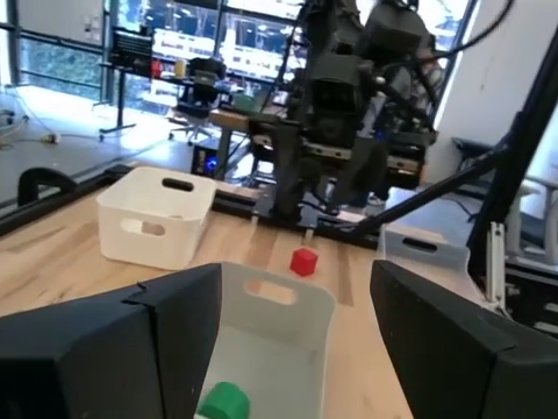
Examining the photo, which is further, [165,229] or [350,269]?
[350,269]

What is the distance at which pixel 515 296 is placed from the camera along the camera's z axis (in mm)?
719

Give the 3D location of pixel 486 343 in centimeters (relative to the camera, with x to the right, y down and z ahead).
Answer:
(3.4, 2.2, 6.2)

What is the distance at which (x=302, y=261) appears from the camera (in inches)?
22.75

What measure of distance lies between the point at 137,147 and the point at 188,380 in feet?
13.764

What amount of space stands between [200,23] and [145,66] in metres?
0.780

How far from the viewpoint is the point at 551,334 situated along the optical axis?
28.55 inches

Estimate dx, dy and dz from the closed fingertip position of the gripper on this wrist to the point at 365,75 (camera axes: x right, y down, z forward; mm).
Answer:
(72, -141, 233)

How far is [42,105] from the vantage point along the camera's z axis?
4.354 m

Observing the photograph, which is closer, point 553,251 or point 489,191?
point 489,191

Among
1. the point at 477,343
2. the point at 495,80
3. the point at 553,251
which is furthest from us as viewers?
the point at 495,80

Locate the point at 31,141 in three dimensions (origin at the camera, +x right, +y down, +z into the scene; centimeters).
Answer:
(-235.7, -64.8, 346.3)

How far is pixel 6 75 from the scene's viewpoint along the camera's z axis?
13.878 ft

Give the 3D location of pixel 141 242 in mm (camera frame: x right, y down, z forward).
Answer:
(-184, 44, 492)

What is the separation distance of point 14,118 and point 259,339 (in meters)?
4.442

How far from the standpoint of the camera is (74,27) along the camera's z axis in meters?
4.223

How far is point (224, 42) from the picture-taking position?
411.4 cm

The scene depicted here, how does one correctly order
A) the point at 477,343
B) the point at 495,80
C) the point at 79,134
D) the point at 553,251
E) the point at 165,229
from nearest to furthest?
1. the point at 477,343
2. the point at 165,229
3. the point at 553,251
4. the point at 79,134
5. the point at 495,80

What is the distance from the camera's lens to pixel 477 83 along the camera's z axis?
4.332 m

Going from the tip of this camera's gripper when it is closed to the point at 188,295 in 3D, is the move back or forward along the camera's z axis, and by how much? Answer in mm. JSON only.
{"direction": "back", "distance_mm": 30}

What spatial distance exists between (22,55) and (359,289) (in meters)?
5.336

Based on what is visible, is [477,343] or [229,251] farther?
[229,251]

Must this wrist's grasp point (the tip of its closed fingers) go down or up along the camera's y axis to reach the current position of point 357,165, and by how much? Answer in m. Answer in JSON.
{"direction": "up", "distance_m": 0.060}

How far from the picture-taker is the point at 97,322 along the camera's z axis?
0.167 feet

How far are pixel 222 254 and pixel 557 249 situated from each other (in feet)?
6.874

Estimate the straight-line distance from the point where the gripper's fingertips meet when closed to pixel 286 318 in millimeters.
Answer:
318

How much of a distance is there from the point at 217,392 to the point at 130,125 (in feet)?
14.929
